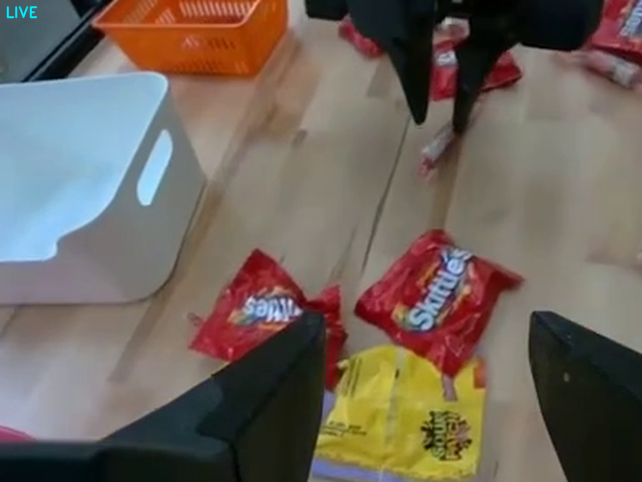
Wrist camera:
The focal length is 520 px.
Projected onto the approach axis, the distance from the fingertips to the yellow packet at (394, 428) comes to 11.2 cm.
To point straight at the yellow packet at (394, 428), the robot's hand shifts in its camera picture down.
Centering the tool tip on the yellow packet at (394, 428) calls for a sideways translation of 0.5 cm to the left.
